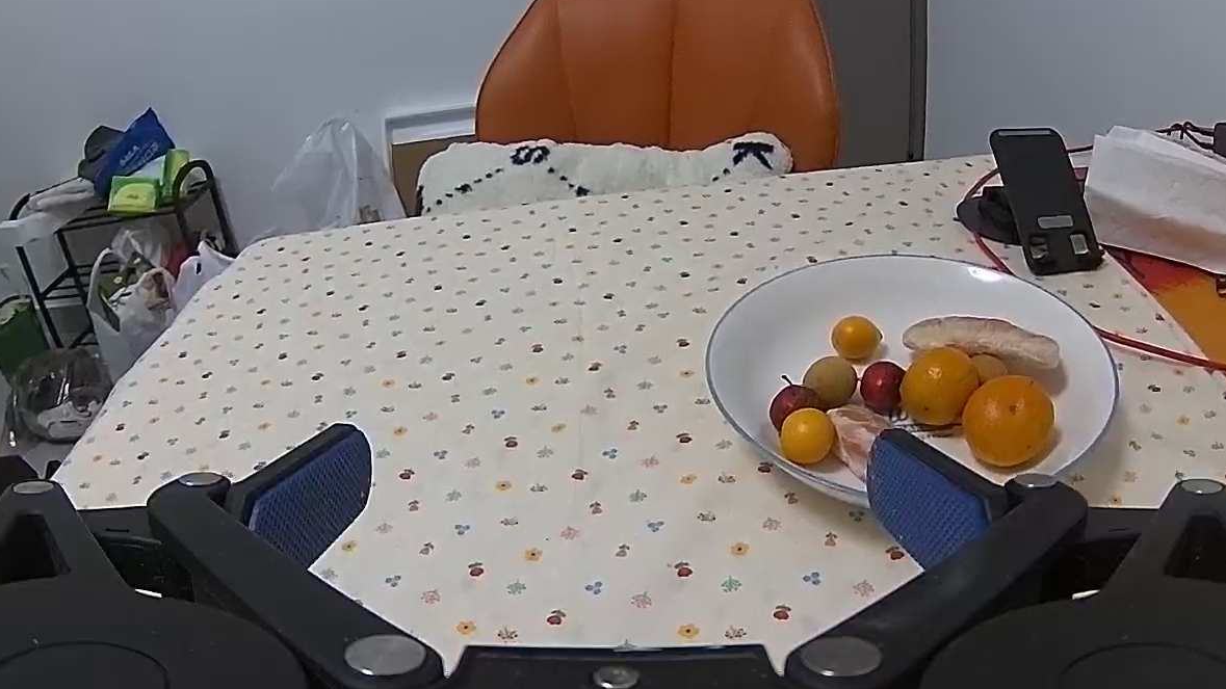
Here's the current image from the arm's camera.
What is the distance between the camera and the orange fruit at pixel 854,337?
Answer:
40cm.
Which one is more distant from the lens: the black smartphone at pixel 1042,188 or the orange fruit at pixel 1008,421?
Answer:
The black smartphone.
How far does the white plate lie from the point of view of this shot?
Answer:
42cm.
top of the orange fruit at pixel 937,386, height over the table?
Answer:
4cm.
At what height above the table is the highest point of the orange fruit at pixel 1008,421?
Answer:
4cm.
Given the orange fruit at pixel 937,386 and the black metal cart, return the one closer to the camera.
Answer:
The orange fruit.
